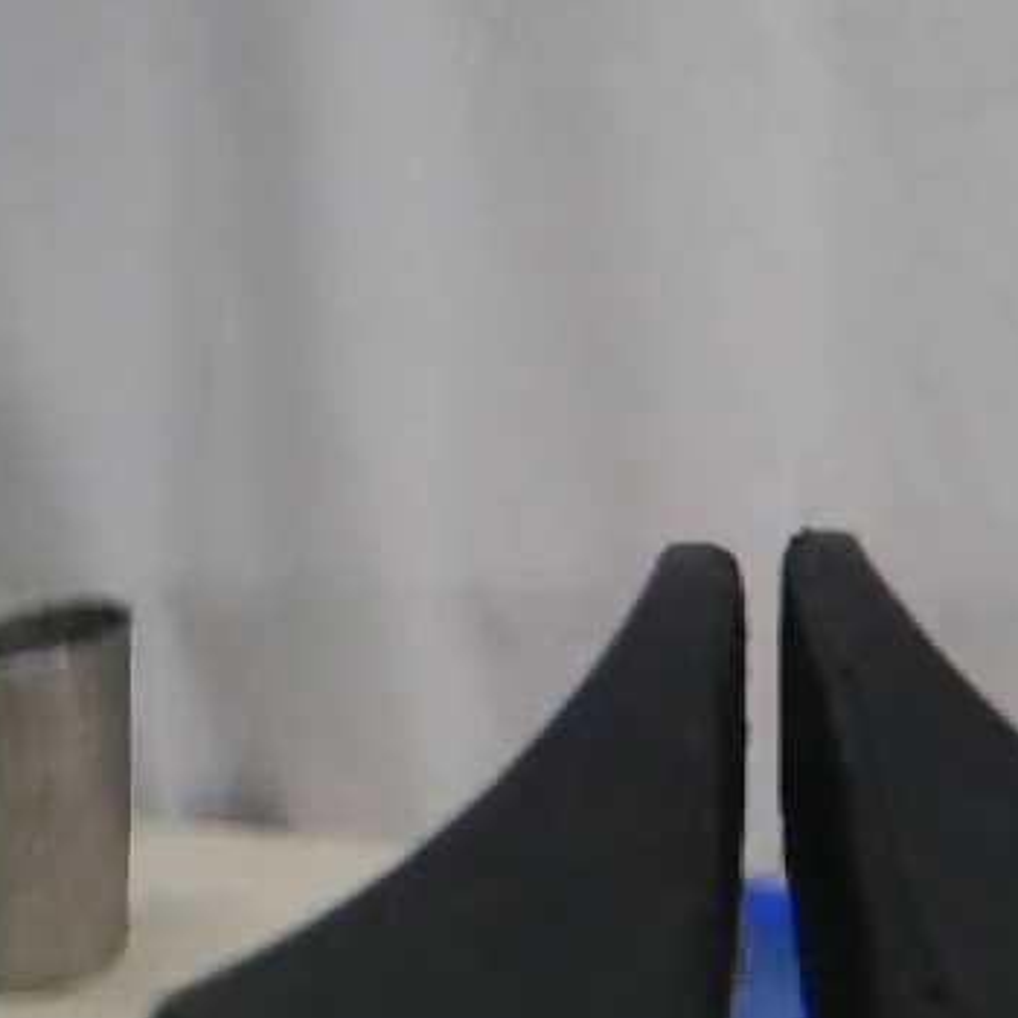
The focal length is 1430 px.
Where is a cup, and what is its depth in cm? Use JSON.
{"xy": [39, 830], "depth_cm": 64.7}
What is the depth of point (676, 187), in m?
0.706
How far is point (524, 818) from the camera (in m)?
0.073
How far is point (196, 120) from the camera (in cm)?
77.5
